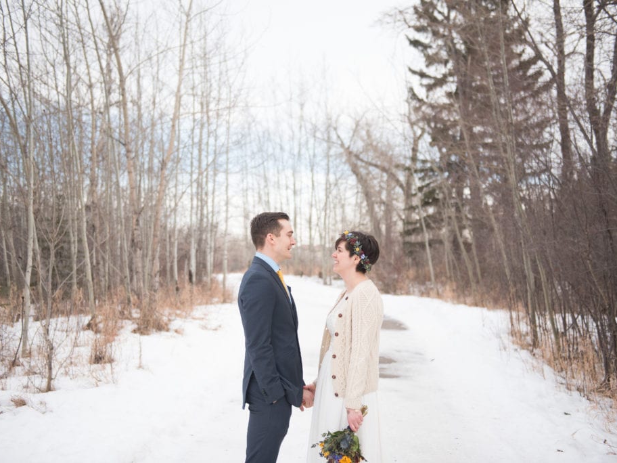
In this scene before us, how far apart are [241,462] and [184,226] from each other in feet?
76.4

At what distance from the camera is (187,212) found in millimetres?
24383

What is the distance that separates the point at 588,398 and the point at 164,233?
20100 mm

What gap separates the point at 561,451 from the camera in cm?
359

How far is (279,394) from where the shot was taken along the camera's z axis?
2.22 metres

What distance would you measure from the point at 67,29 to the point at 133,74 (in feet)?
22.5

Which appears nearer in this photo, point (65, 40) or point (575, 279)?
point (575, 279)

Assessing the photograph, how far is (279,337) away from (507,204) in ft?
20.0

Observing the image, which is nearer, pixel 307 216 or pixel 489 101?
pixel 489 101

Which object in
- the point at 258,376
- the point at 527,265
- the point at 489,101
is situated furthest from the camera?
the point at 489,101

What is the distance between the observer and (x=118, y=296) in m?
9.45

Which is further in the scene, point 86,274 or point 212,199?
point 212,199

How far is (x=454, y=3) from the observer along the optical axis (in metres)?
7.71

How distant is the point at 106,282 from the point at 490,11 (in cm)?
1005

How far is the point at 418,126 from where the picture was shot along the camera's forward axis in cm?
1387

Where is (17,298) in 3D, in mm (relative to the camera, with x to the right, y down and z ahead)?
(-5267, 1221, 7659)

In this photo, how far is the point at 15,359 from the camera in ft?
16.7

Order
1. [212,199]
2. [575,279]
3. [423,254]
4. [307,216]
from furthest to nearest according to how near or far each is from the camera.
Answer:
1. [307,216]
2. [423,254]
3. [212,199]
4. [575,279]

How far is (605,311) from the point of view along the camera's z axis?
4859 millimetres

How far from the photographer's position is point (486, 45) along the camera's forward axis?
751 centimetres

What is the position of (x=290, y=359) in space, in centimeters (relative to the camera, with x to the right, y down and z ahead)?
(-10, 73, 239)

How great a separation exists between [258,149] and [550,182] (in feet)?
75.3

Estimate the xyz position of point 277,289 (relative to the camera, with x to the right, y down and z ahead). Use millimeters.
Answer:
(-173, 328, 2369)
